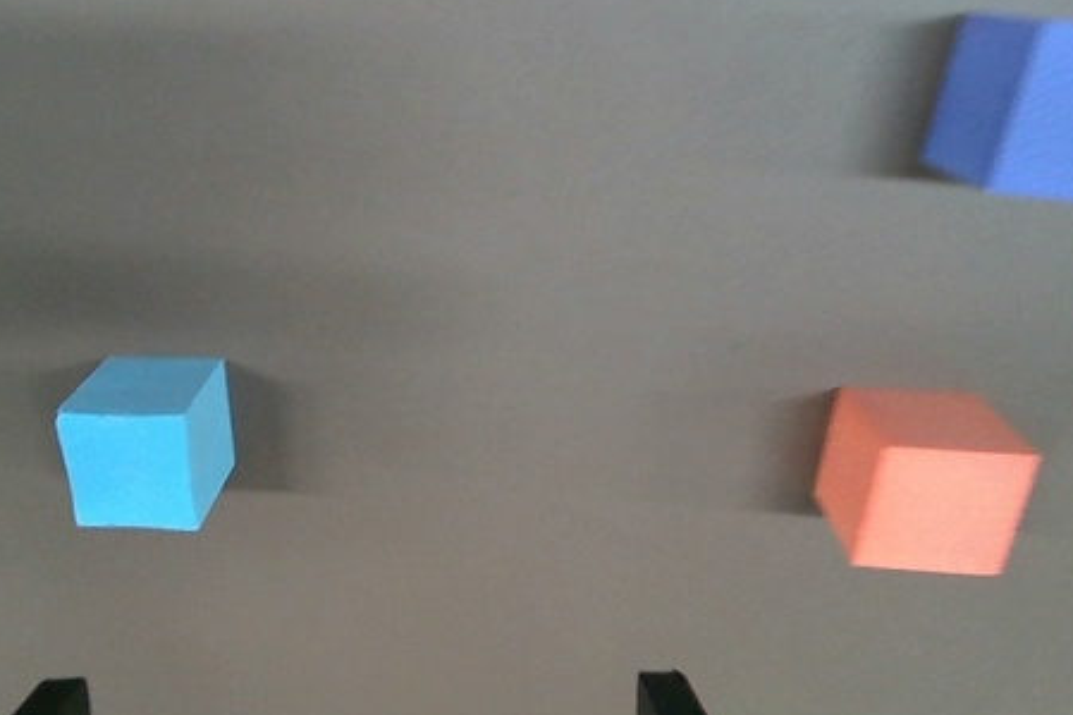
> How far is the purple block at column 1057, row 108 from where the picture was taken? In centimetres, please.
Approximately 32.0 cm
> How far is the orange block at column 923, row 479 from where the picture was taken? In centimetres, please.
Approximately 38.2 cm
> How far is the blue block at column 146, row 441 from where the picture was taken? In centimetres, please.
Approximately 40.6 cm
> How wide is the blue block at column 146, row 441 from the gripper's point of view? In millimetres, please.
Approximately 84 mm
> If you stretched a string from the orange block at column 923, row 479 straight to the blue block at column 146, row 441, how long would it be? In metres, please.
Approximately 0.330 m
